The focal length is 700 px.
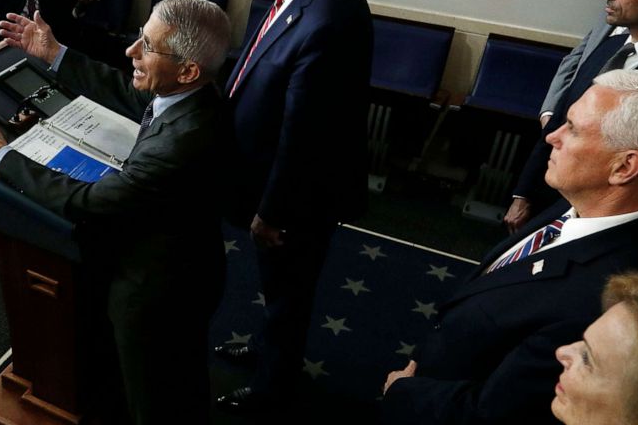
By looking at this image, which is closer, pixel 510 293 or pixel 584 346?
pixel 584 346

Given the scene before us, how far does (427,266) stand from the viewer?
3924mm

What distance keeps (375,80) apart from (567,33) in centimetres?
133

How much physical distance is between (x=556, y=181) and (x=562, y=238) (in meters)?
0.13

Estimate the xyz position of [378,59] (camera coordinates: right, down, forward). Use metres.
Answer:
(0.41, -1.04, 4.77)

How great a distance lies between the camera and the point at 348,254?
12.8 feet

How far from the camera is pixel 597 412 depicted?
111 centimetres

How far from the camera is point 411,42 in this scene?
4.74 meters

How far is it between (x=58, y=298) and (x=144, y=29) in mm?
799

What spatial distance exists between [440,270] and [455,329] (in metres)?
2.20

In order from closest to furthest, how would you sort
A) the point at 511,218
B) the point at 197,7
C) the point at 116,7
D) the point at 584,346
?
the point at 584,346 < the point at 197,7 < the point at 511,218 < the point at 116,7

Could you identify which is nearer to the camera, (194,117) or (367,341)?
(194,117)

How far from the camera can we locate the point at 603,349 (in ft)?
3.61

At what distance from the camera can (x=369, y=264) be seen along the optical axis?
3.86 metres

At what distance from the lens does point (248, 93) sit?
2.34 metres

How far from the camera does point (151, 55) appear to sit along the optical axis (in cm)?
177

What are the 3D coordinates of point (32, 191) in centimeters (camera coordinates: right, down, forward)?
(-68, -5, 167)

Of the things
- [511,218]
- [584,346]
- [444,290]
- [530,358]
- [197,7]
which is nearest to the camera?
[584,346]

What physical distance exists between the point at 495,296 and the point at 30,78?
1.43 metres

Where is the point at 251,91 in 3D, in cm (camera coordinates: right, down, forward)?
(-22, -40, 233)

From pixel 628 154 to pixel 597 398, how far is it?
2.10ft

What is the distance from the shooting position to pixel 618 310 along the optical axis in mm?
1106
